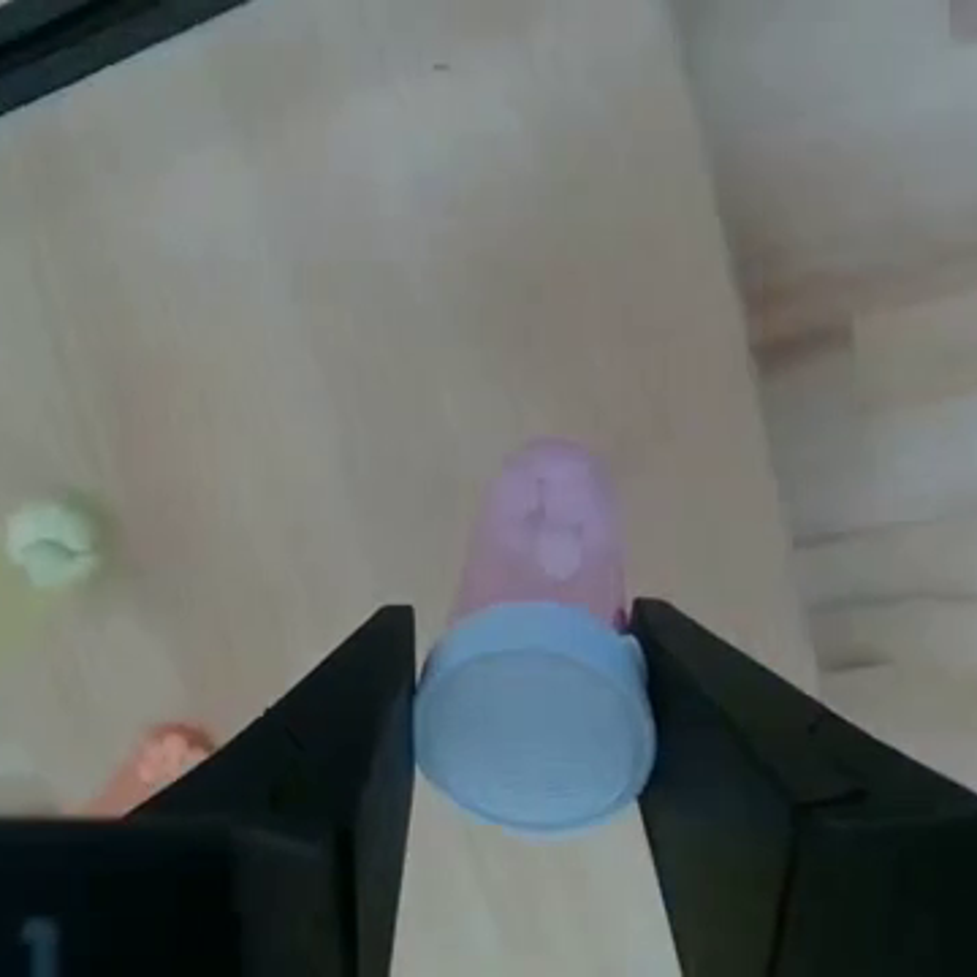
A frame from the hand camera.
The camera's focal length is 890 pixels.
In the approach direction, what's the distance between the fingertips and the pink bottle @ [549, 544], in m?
0.013 metres
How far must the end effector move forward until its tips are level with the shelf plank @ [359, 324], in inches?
2.6 inches
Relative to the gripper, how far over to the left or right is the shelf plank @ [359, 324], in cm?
2.3 centimetres to the left
